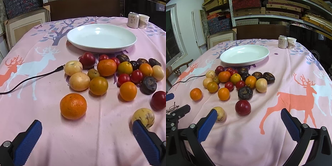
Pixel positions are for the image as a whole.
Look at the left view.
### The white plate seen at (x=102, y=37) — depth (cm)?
Roughly 39.6cm.

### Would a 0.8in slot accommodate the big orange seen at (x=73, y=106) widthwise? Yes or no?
No.

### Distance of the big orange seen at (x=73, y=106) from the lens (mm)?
Roughly 171mm.

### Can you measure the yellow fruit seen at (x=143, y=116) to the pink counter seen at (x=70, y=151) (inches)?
Somewhere around 5.0in.

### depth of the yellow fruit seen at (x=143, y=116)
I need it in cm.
The yellow fruit seen at (x=143, y=116) sits about 15.2cm away.

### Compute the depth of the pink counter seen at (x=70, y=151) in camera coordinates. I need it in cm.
Around 15.5cm.

